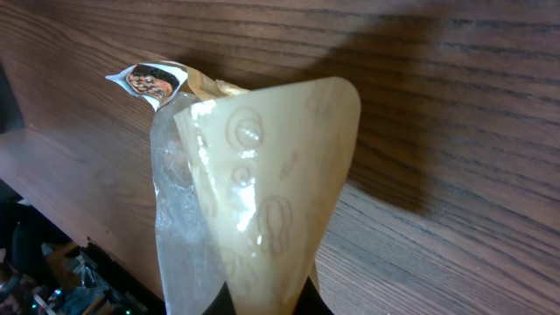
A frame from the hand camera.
Depth to point x=325, y=42, please. [centimetres] Just the number.
13.3
Depth to point x=540, y=300, please. [centimetres] Just the number.
13.2
Depth to point x=241, y=294, please. [centimetres] Just the number.
6.3
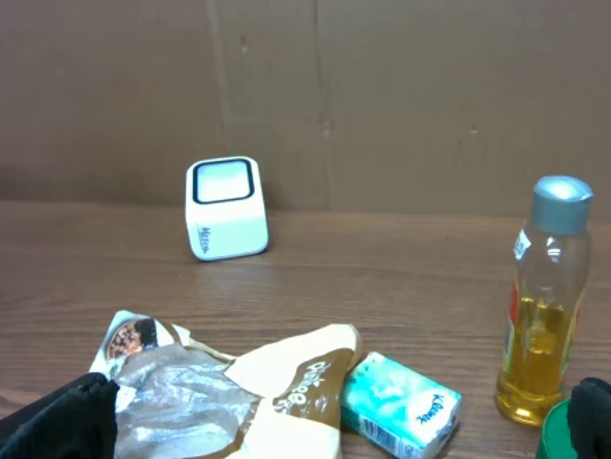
Depth to point x=250, y=39, please. [centimetres] Just the number.
58.4
Depth to point x=249, y=371, please. [centimetres] Just the number.
31.7
Depth to point x=95, y=205, please. [centimetres] Just the number.
76.9
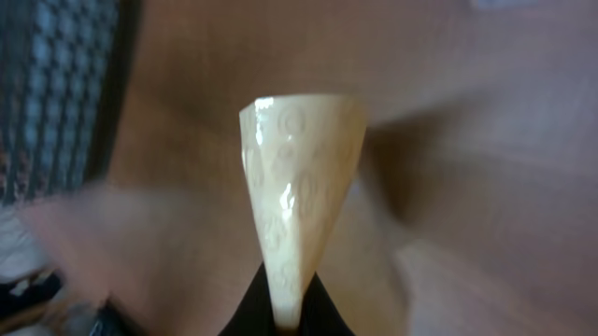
Depth to point x=360, y=299, please. [centimetres] Just the number.
30.5
Depth to point x=375, y=86, please. [centimetres] Just the number.
29.1
Depth to point x=285, y=41, please. [centimetres] Just the number.
33.7
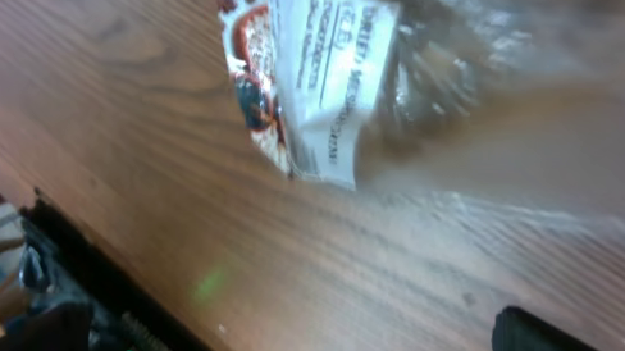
Depth to point x=573, y=59, please. [centimetres] Just the number.
10.2
Depth to point x=26, y=251, please. [centimetres] Just the number.
32.4
Depth to point x=457, y=196, please. [centimetres] Just the number.
13.6
